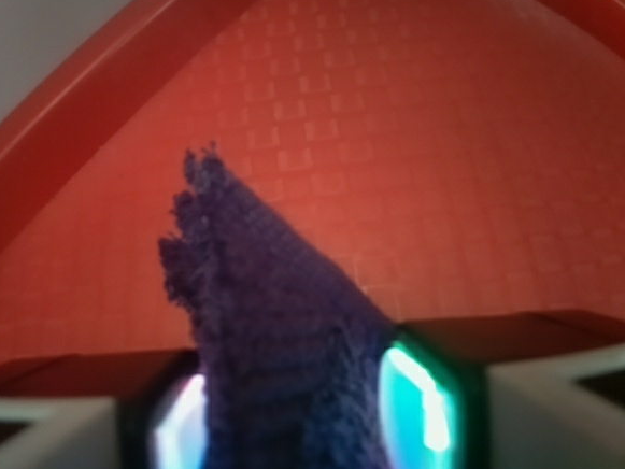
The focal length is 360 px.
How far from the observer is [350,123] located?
0.106m

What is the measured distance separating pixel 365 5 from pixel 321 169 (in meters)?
0.063

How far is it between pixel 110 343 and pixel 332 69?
4.03 inches

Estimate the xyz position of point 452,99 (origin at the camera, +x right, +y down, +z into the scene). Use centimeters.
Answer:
(4.3, -4.1, 10.9)

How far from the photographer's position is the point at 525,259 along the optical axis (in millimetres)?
95

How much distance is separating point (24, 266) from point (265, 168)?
0.075 m

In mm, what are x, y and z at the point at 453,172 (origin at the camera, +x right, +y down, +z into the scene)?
(40, -18, 102)

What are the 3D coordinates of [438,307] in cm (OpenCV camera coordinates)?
(3.2, 1.9, 9.1)

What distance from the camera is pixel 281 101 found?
0.108m

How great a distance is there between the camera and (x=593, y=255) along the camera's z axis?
0.313ft

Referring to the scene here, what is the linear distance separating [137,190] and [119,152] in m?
0.015

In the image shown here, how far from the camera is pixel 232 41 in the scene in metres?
0.115

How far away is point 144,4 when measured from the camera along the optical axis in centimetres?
10.1

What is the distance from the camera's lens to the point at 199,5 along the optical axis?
10.8 centimetres

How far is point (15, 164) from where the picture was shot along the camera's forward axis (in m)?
0.089

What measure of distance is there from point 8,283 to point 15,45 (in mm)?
65

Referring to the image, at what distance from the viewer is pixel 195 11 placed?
108 mm

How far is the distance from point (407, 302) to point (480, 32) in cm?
9.3
